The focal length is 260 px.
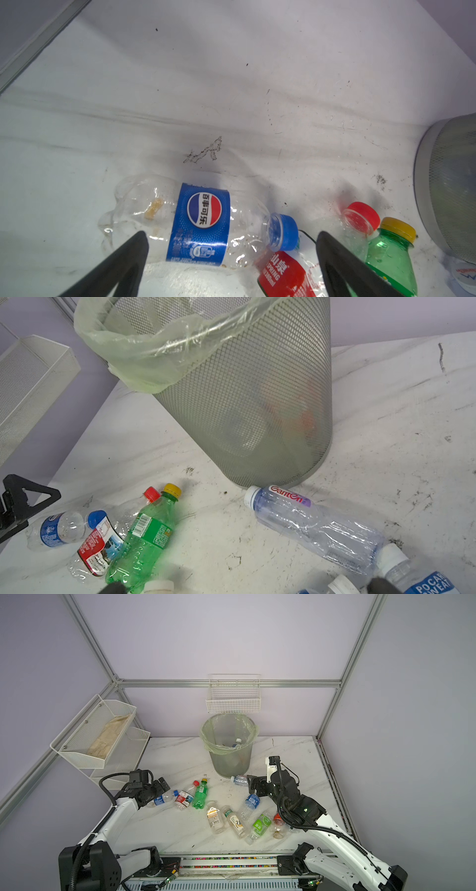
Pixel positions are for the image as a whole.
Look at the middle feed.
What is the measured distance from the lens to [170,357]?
19.3cm

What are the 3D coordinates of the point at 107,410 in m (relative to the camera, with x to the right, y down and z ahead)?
(-0.372, -0.093, 0.746)

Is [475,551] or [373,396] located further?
[373,396]

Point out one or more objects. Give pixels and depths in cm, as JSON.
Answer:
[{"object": "green bottle", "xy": [148, 537], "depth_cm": 38.8}]

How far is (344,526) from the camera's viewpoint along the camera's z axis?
0.968 ft

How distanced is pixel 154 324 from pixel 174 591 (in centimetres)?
36.5

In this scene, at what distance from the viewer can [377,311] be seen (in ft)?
1.590

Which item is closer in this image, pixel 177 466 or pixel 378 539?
pixel 378 539

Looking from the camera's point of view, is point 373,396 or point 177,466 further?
point 177,466

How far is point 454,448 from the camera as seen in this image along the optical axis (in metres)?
0.347

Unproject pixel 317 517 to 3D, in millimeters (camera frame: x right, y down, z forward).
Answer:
(98, 83, 311)

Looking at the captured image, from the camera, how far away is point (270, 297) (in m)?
0.174

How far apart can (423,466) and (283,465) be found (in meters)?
0.195

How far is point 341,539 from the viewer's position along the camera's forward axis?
29.3cm

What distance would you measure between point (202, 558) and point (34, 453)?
55.0 centimetres

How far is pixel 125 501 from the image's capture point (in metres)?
0.523

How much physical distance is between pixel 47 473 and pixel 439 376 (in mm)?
893

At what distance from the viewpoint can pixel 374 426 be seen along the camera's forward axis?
0.410 metres
